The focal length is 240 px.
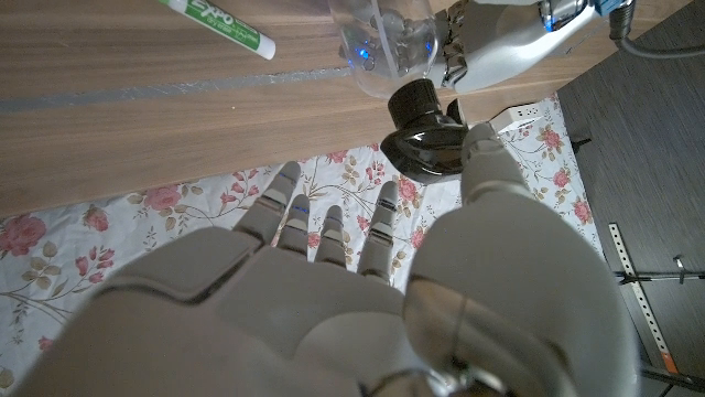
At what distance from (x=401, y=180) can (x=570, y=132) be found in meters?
1.759

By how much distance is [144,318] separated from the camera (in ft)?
0.151

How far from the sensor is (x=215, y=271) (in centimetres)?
6.0

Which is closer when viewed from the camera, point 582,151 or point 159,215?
point 159,215

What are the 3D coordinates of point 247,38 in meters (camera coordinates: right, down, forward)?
(-0.104, -0.148, 0.231)

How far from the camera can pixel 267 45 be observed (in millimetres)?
247

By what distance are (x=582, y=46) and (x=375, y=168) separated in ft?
1.632

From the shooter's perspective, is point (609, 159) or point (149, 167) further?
point (609, 159)

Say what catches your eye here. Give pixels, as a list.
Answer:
- black pump cap [427, 130]

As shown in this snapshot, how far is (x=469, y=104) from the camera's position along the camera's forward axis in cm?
60.2

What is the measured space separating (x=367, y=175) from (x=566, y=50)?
0.483 m

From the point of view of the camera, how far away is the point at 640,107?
4.581ft

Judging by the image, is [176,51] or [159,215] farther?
[159,215]

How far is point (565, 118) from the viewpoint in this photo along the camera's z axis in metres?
1.696

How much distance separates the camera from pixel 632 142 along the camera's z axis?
4.763 feet

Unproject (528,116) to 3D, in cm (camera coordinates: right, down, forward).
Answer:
(52.2, -25.5, 74.5)

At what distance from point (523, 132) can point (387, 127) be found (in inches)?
21.91

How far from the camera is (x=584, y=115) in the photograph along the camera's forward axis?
5.288 feet
